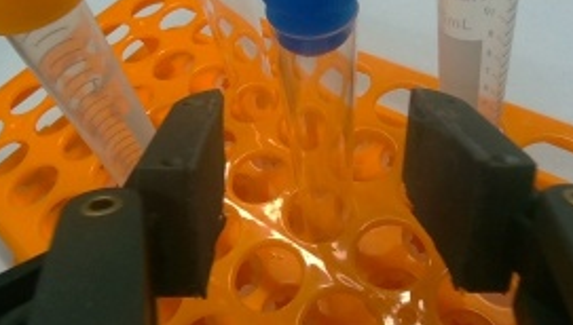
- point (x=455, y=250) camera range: 81 mm.
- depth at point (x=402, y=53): 225 mm.
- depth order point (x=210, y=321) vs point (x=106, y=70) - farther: Point (x=210, y=321).
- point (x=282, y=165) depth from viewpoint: 140 mm.
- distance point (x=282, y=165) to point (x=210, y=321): 48 mm.
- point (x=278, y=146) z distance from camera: 144 mm.
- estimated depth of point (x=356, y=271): 117 mm.
